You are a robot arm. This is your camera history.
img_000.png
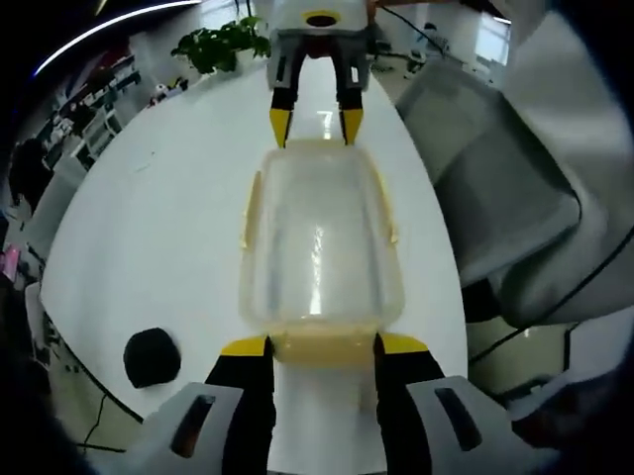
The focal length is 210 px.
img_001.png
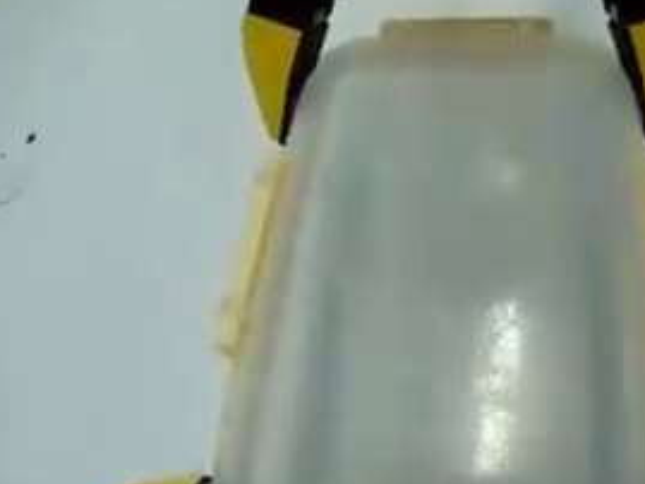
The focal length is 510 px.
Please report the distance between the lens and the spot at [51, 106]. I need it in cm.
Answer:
36.2 cm
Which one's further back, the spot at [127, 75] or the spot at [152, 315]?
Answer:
the spot at [127, 75]
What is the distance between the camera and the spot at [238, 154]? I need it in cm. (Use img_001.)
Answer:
26.4 cm
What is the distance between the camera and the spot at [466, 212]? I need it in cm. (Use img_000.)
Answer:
24.7 cm
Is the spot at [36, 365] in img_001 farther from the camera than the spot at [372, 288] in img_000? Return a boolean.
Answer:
true
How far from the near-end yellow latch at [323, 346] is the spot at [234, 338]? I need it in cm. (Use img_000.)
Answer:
12.2 cm
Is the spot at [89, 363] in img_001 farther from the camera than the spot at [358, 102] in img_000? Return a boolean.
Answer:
true
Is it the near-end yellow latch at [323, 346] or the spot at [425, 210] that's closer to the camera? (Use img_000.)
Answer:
the near-end yellow latch at [323, 346]
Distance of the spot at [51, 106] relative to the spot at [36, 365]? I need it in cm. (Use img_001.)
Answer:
21.9 cm
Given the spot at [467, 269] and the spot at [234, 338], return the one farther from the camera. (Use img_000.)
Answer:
the spot at [467, 269]
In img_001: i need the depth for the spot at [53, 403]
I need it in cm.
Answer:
22.5 cm
